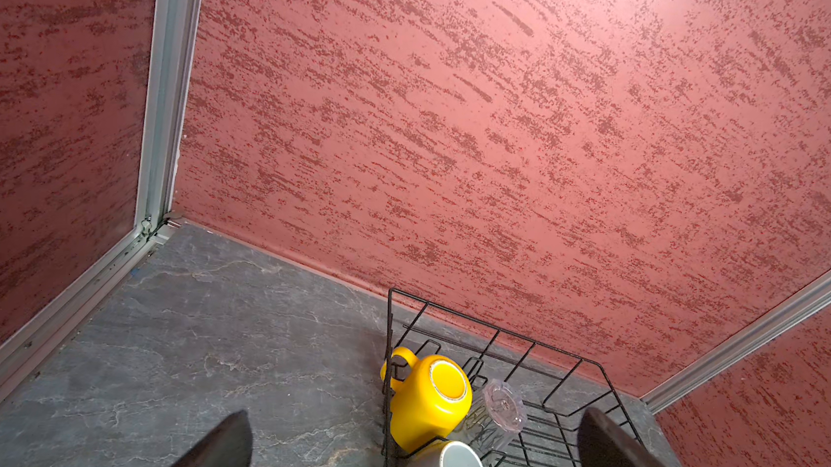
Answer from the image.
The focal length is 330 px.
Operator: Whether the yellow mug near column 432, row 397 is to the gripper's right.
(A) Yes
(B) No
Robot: A
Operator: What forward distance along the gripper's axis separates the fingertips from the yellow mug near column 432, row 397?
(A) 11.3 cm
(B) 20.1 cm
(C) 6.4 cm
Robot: B
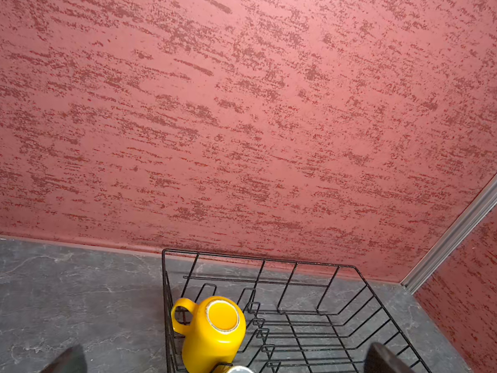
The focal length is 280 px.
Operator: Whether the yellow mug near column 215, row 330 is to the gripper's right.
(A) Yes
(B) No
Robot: B
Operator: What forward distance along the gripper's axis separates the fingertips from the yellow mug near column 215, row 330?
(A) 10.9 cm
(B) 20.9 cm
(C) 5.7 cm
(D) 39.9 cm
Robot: B
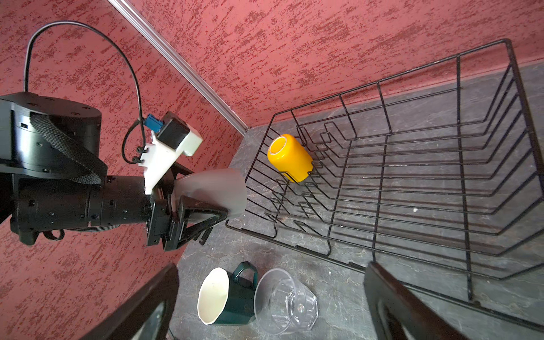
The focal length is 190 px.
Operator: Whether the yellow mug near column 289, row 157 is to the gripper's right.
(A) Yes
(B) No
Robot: A
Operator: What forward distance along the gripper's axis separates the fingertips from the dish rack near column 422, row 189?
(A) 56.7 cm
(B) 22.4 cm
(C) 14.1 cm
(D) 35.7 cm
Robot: B
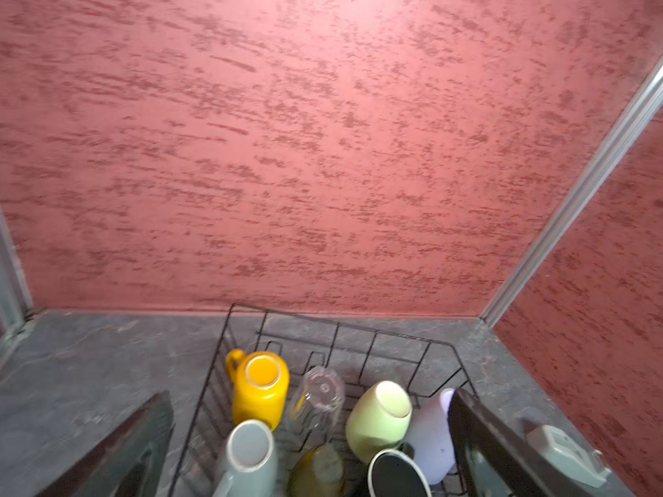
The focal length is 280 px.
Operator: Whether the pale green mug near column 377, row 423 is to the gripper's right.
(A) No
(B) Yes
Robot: B
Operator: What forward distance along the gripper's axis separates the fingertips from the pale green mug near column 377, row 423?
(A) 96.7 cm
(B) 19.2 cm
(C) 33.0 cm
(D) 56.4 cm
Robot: B
